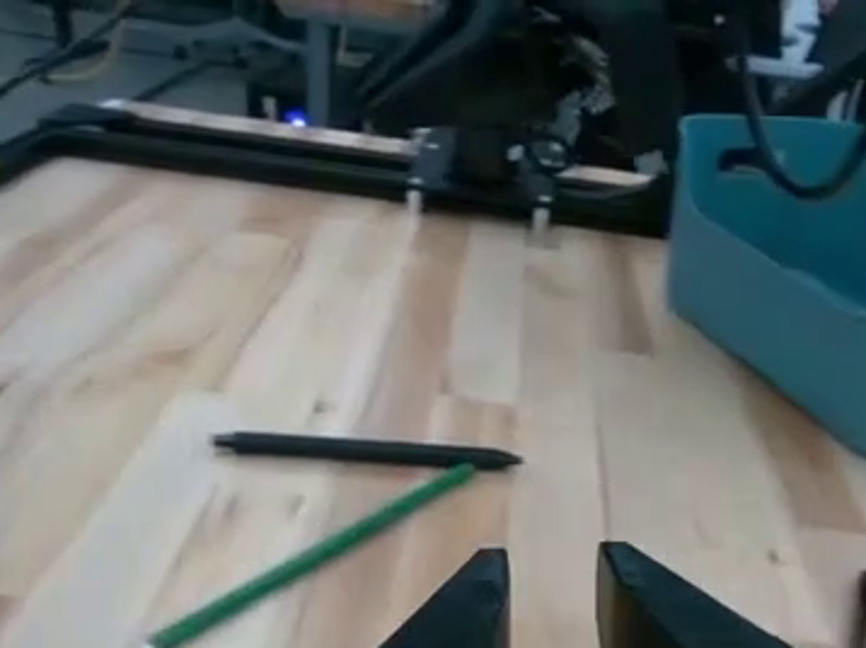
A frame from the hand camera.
If this image loads line by line from the top down, which of the dark pencil @ (x=245, y=443) or the green pencil @ (x=223, y=608) appears on screen first?

The dark pencil

If you slide a sheet of paper up over the printed photo from its bottom edge, which of the green pencil @ (x=223, y=608) or the dark pencil @ (x=245, y=443) gets hidden first?

The green pencil

From the camera's view, to sweep the green pencil @ (x=223, y=608) away from the gripper, do you sweep to the left?

Yes

